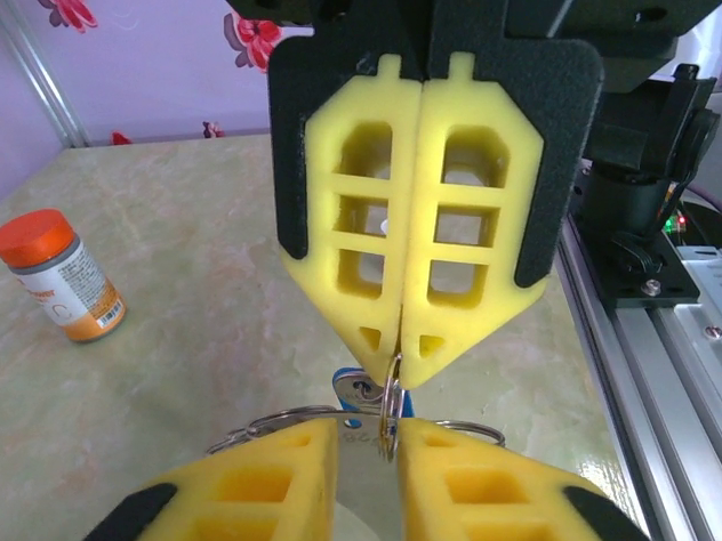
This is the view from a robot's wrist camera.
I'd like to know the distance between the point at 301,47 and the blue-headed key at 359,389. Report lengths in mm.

~76mm

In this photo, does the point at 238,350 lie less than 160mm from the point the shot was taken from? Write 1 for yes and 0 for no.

0

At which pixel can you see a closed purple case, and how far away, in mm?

closed purple case not visible

